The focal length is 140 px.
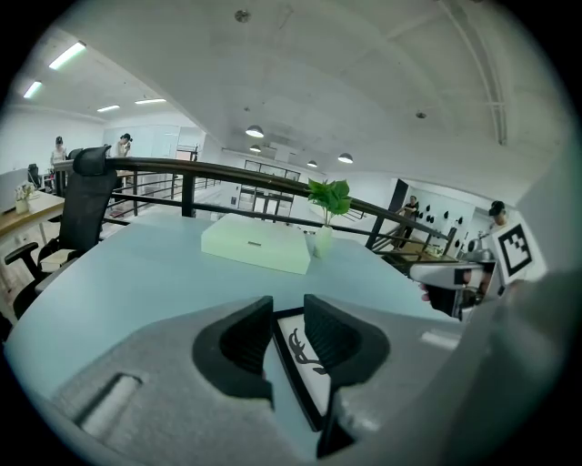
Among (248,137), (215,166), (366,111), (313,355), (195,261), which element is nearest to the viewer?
(313,355)

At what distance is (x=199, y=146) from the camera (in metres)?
3.468

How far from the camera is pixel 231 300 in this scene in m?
0.243

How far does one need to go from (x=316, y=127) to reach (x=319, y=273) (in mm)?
4970

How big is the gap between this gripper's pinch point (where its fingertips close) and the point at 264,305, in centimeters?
3.2

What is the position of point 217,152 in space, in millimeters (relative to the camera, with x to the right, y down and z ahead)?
(-2771, -2919, 4460)

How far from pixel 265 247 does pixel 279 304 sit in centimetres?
15.8

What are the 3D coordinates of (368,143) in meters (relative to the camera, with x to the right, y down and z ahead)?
(2.712, -2.970, 3.906)

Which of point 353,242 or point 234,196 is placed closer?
point 353,242

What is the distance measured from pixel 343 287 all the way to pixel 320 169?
6.411 metres

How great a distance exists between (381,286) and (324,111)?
4390 mm

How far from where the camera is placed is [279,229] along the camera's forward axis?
0.516m

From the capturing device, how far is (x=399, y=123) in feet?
7.977

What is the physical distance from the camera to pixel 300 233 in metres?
0.536

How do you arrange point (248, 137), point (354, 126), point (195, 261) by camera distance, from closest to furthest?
point (195, 261) < point (354, 126) < point (248, 137)

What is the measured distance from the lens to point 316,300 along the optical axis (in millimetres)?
96

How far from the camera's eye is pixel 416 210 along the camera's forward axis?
3.115 metres

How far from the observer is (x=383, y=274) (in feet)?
1.643

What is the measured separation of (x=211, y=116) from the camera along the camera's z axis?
107.90 inches

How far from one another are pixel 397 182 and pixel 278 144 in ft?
15.467

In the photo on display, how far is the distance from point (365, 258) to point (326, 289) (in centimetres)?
39.1

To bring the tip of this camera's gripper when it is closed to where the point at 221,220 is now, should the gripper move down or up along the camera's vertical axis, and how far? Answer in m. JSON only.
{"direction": "up", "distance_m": 0.082}

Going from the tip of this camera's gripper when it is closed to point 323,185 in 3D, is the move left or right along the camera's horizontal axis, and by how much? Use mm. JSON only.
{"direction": "right", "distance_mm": 95}

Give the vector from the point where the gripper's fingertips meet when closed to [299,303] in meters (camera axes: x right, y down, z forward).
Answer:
(0.013, 0.115, 0.174)

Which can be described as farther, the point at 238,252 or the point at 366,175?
the point at 366,175

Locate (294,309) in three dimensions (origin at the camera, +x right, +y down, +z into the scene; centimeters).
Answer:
(0.7, 16.2, 24.9)

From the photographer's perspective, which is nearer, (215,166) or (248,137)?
(215,166)
